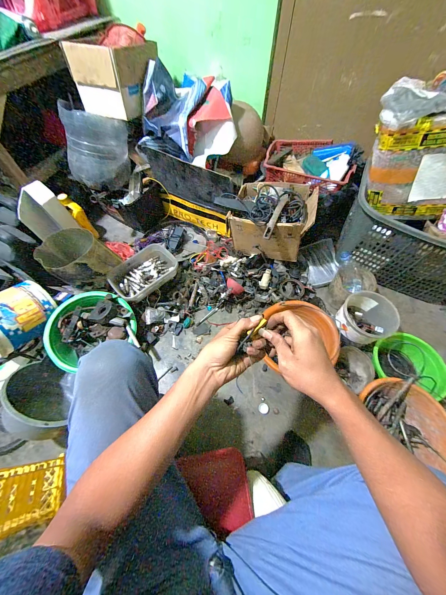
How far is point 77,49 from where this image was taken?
2.367 feet

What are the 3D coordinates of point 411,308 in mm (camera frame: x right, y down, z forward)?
(799, 47, 955)

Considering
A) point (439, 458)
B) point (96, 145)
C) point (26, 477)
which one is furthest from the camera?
point (96, 145)

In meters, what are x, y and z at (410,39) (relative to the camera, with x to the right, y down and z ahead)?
(0.574, -0.787, 0.687)

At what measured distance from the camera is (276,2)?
2.365 ft

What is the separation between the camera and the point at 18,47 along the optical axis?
0.72 m

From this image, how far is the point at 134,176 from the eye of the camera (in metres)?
1.03

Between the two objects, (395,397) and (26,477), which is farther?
(395,397)

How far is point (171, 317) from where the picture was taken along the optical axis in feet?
2.93

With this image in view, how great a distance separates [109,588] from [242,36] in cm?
145.9

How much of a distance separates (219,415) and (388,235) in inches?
32.70

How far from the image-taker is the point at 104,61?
2.380 feet

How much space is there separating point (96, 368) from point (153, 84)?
3.208 feet

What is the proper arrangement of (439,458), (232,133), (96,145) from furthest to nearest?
(96,145) > (232,133) > (439,458)

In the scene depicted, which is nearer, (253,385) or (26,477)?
(26,477)

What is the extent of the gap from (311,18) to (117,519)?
1328 mm

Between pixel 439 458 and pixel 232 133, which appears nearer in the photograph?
pixel 439 458

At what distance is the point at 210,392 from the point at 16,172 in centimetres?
116.4

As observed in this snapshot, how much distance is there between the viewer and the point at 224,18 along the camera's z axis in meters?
0.80

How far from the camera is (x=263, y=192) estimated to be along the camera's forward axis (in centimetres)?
91.2

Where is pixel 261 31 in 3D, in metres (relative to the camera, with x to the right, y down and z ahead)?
(0.136, -0.927, 0.784)

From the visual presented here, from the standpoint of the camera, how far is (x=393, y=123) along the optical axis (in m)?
0.61

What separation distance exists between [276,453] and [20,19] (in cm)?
158.7
